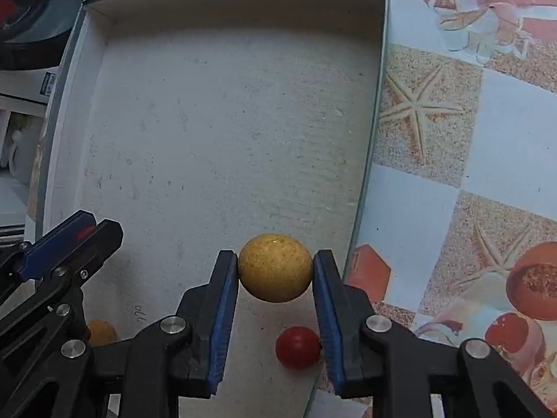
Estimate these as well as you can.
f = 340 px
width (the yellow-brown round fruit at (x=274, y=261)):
2.4 centimeters
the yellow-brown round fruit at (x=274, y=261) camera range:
10.5 centimeters
